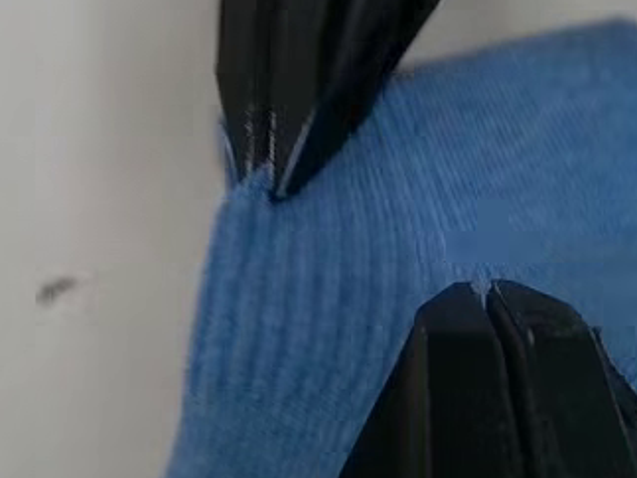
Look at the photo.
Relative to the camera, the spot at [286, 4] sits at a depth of 4.4 inches.
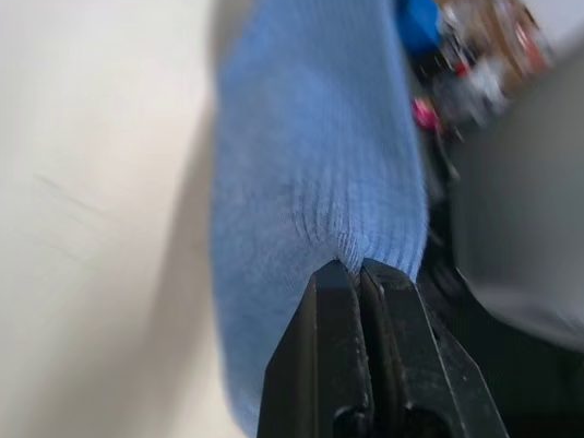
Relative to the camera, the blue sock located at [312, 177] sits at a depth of 4.4 inches.
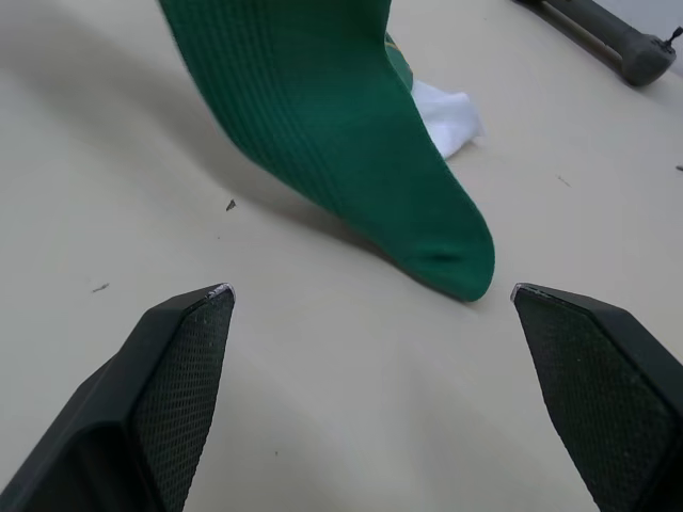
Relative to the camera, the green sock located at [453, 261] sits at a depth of 7.3 inches.
